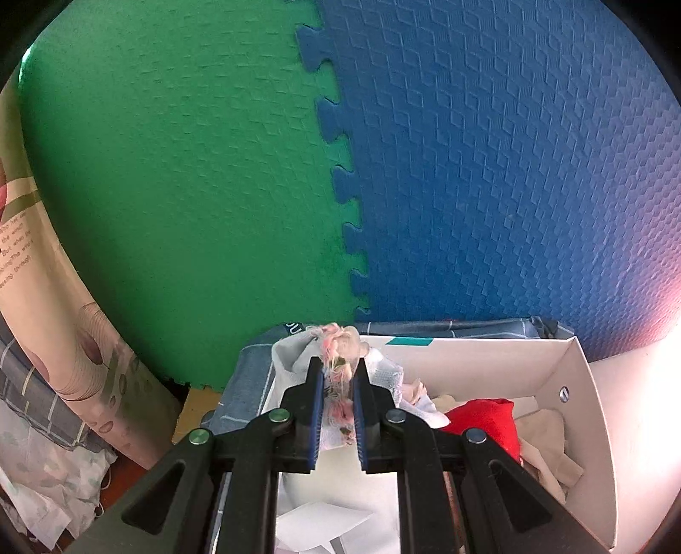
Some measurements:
- distance from camera to point (391, 415)?
Options: 11.7 centimetres | 7.7 centimetres
- 7.7 centimetres
- distance from camera to the blue checked cloth at pixel (251, 362)?
Options: 25.2 centimetres | 17.9 centimetres | 35.5 centimetres
- 35.5 centimetres
- distance from camera to the pale floral garment at pixel (340, 341)?
Options: 12.4 centimetres | 20.8 centimetres
- 12.4 centimetres
- distance from camera to point (162, 303)?
Options: 17.1 centimetres | 10.6 centimetres | 44.1 centimetres | 27.4 centimetres
- 44.1 centimetres
- distance from camera to point (343, 375)?
Options: 11.4 centimetres | 6.8 centimetres | 32.3 centimetres | 19.2 centimetres
- 11.4 centimetres
- distance from camera to point (468, 422)?
Options: 47.9 centimetres | 17.1 centimetres | 10.2 centimetres | 28.6 centimetres
- 17.1 centimetres
- Which is further into the scene, point (146, 301) or point (322, 69)?
Options: point (322, 69) | point (146, 301)
- point (146, 301)
